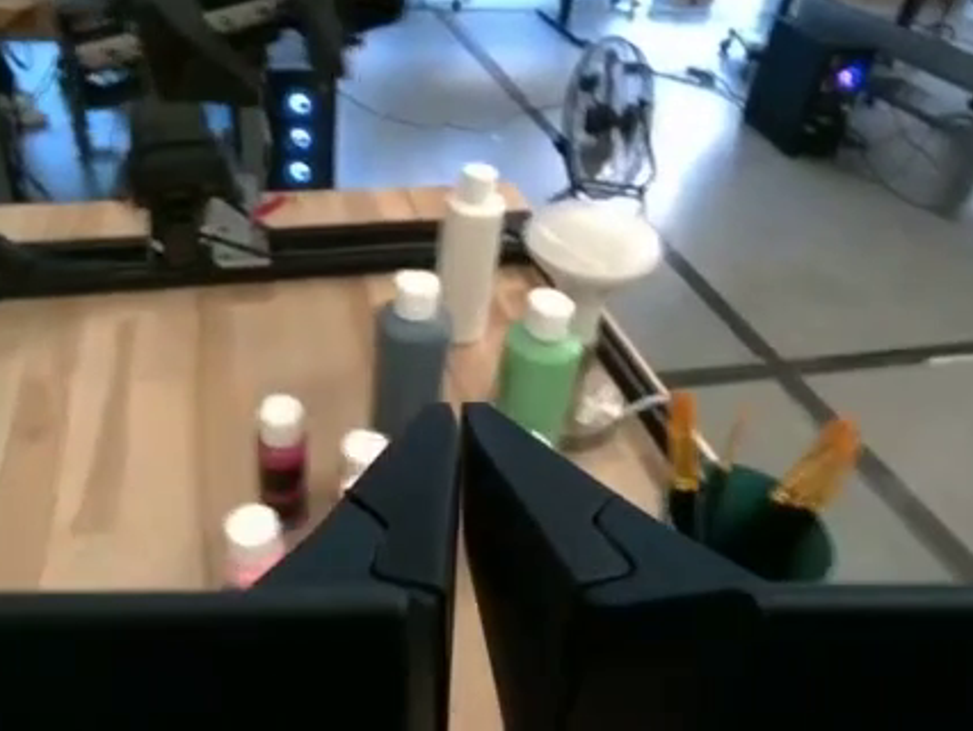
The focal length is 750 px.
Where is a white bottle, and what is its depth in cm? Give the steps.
Pixel: (473, 225)
Endpoints: (440, 249), (497, 257)
Span in the image = √((497 − 440)² + (257 − 249)²) = 58 px
True span ≈ 4.8 cm
Depth = focal length × true span ÷ span in the image = 750 × 4.8 ÷ 58 = 62.1 cm
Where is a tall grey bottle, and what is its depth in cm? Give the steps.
Pixel: (412, 327)
Endpoints: (376, 352), (447, 356)
Span in the image = √((447 − 376)² + (356 − 352)²) = 71 px
True span ≈ 4.5 cm
Depth = focal length × true span ÷ span in the image = 750 × 4.5 ÷ 71 = 47.5 cm
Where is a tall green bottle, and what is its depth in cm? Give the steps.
Pixel: (533, 380)
Endpoints: (501, 356), (577, 371)
Span in the image = √((577 − 501)² + (371 − 356)²) = 77 px
True span ≈ 4.8 cm
Depth = focal length × true span ÷ span in the image = 750 × 4.8 ÷ 77 = 46.8 cm
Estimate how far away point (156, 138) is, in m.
0.646
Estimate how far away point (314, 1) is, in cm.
37.0
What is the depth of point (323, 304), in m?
0.717
